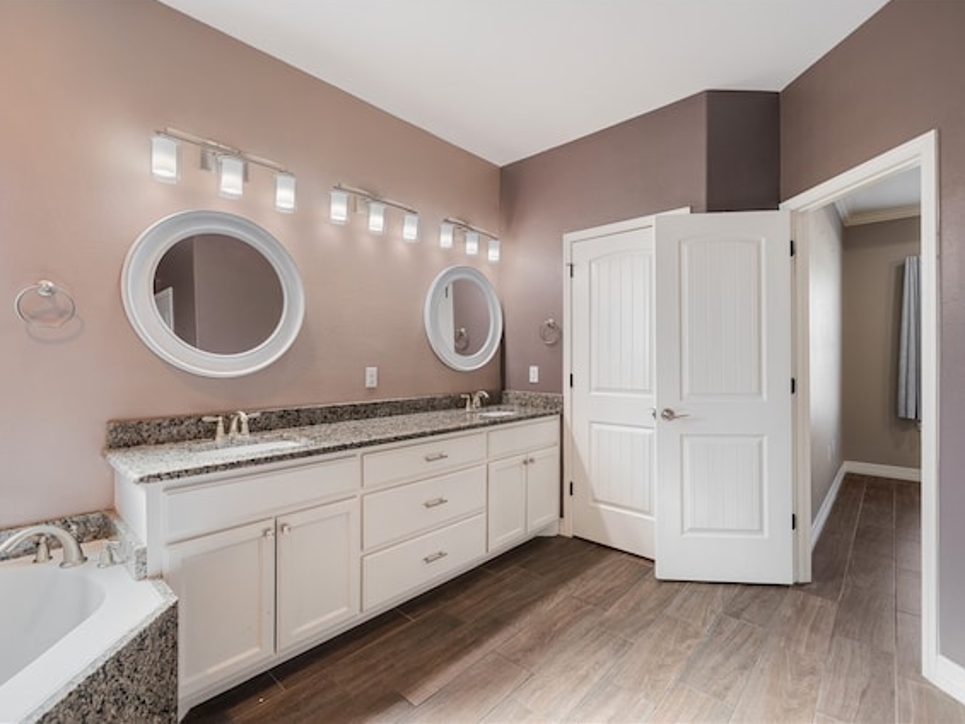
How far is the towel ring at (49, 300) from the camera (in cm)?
159.1
